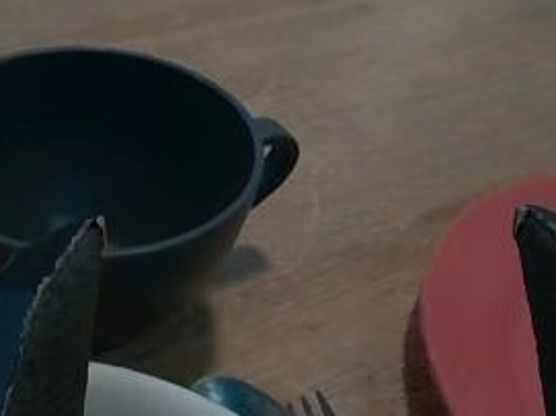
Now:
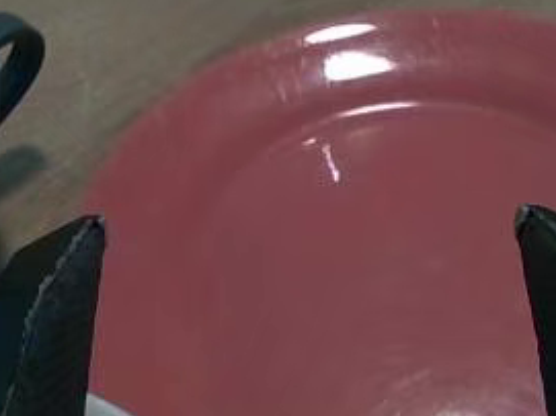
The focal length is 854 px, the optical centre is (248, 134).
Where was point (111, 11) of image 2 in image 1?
[351, 151]
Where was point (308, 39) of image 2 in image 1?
hidden
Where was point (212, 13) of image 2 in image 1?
[443, 174]
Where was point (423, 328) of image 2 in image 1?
out of view
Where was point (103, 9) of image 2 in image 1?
[344, 148]
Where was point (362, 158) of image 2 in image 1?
out of view
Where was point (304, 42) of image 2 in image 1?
hidden
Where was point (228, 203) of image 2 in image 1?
[434, 340]
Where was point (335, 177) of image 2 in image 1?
hidden
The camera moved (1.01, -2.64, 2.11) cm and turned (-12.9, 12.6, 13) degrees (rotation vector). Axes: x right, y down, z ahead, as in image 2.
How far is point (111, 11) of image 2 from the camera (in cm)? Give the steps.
Match in image 1: (351, 151)
Lens distortion: small
With the camera's turn undone = (351, 151) rotated by (12.9, -12.6, -13) degrees = (142, -45)
Shift in y = -45 - 11 = -56 px
Pixels from centre = -45 - 134 = -179 px
Depth = (focal length · move down - pixels from centre · move ahead) / shift = (854 · (-2.64) - (-179) · 2.11) / (-56) = (-2254.56 - (-377.69)) / (-56) = -1876.87 / (-56) = 33.5 cm
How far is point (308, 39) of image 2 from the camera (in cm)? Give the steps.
Match in image 1: hidden, so can't triangulate
Depth by eye ≈ 31.8 cm
